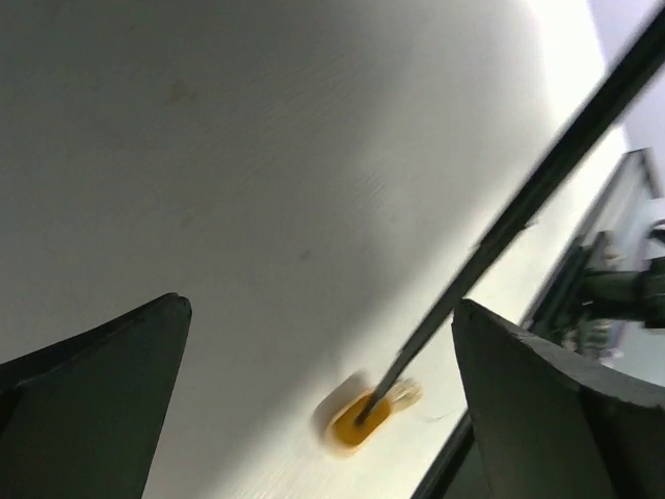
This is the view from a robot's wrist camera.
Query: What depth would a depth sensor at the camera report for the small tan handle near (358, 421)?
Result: 32.2 cm.
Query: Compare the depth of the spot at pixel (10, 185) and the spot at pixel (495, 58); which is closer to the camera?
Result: The spot at pixel (10, 185).
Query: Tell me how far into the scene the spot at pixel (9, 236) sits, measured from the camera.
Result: 21.1 cm.
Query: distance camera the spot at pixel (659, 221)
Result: 74.4 cm.
